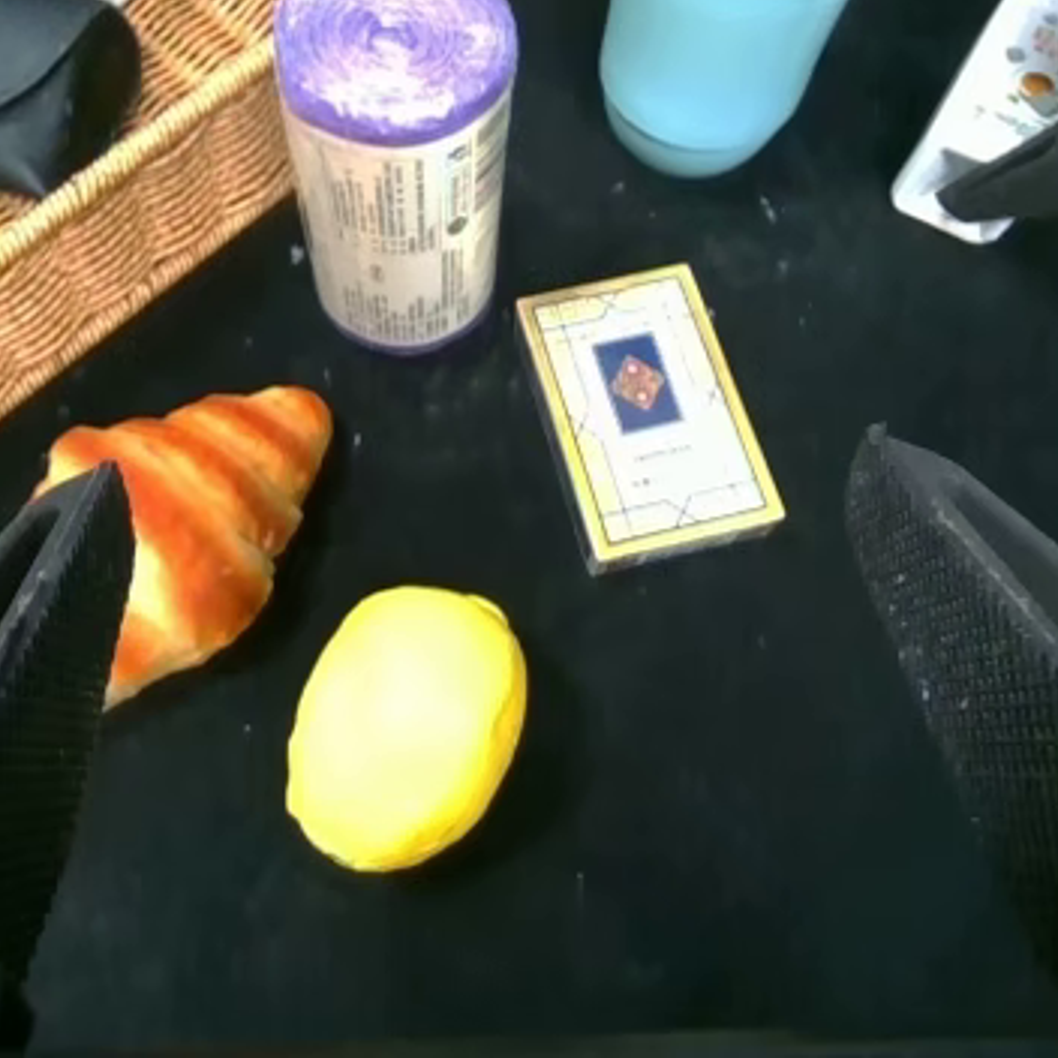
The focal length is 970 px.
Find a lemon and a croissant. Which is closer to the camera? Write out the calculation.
Lemon: pixel (407, 731), depth ≈ 24.7 cm
Croissant: pixel (220, 461), depth ≈ 29.4 cm
Comparison: 24.7 < 29.4
Answer: lemon
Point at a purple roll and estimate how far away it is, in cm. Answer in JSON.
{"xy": [392, 40], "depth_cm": 24.6}
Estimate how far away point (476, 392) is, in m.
0.34
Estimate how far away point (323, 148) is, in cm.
25.6
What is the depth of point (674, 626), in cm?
30.8
